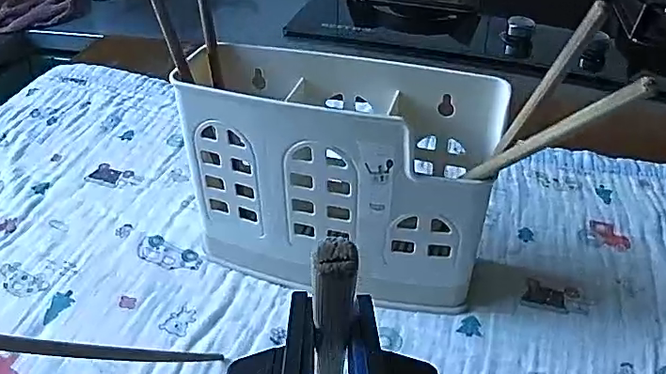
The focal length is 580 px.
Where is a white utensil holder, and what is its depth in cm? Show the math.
Pixel: (311, 148)
Opposite edges: (188, 153), (488, 197)
Span in the image = sqrt((488 - 188)^2 + (197 - 153)^2) = 303 px
True span ≈ 18.2 cm
Distance from the camera = focal length * true span / span in the image = 580 * 18.2 / 303 = 34.8 cm
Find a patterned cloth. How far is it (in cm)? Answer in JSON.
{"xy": [619, 318], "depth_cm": 35.3}
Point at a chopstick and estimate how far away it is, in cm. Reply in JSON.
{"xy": [641, 89], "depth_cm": 19.9}
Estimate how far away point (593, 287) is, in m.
0.378
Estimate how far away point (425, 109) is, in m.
0.352
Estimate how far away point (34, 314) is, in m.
0.358
